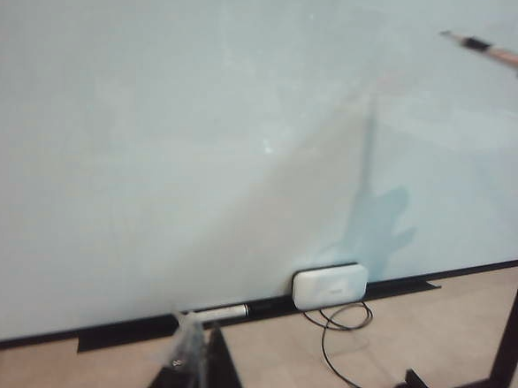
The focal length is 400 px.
Q1. How much left-right adjustment before the fingers are lined up with the whiteboard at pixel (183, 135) (centimeters)? Number only. Count right as positive.
A1. -7.1

Q2. What distance along the pointing axis separates the jaws from the whiteboard (centimeters)? Number only.
A2. 40.8

